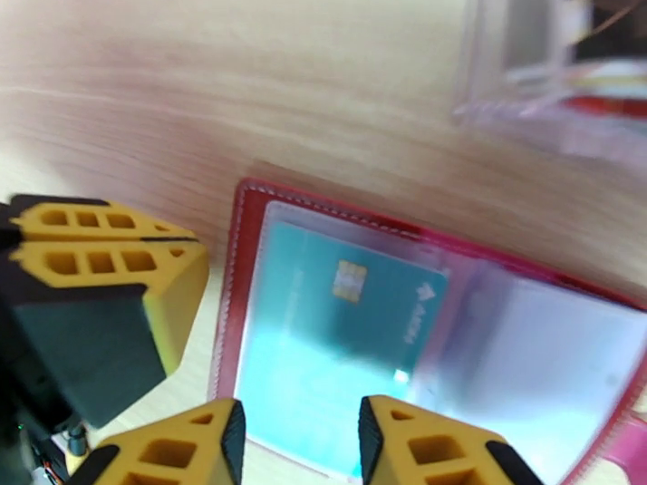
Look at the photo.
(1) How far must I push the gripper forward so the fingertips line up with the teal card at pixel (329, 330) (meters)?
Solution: 0.030 m.
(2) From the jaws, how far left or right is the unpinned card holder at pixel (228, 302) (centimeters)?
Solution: Left by 2.7 cm.
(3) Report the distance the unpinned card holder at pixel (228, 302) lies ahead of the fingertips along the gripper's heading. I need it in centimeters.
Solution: 5.1 cm.
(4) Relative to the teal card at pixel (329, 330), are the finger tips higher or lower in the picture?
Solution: Lower.
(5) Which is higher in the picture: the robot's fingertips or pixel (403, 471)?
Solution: The robot's fingertips.
